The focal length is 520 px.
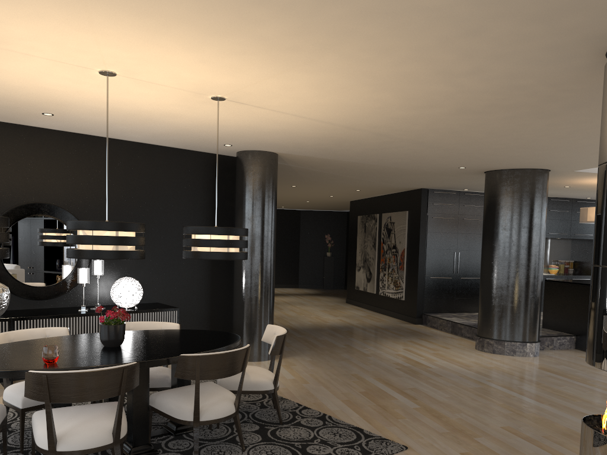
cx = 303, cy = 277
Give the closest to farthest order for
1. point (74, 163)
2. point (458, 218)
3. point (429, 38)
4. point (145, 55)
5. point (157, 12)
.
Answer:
point (157, 12) → point (429, 38) → point (145, 55) → point (74, 163) → point (458, 218)

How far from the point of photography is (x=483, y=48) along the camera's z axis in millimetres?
3070

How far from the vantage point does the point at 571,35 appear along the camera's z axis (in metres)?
2.84

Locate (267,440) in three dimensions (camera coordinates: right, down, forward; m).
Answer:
(-0.29, 1.27, 4.09)

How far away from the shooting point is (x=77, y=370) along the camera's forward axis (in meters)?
2.99

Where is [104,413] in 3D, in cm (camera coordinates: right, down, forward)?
(-128, 87, 336)

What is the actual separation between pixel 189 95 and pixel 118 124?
1.55 metres

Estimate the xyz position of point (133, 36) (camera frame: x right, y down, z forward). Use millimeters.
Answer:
(-989, -1400, 3036)

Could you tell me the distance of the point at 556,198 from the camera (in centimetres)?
1136

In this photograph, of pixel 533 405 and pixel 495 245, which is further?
pixel 495 245

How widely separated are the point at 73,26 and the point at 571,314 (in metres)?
8.16

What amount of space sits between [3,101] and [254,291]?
344 cm

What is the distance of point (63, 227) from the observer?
230 inches

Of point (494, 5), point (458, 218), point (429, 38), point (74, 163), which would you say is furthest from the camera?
point (458, 218)

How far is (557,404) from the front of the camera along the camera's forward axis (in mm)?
5334

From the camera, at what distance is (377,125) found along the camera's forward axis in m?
5.12

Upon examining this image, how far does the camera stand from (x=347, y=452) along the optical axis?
3915 mm

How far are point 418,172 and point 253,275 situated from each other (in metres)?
3.31

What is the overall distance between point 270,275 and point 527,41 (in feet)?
14.7

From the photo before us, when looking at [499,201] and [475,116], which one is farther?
[499,201]

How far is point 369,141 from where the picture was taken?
589 cm

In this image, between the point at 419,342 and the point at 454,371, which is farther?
the point at 419,342

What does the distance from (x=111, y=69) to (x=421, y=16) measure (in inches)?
85.8
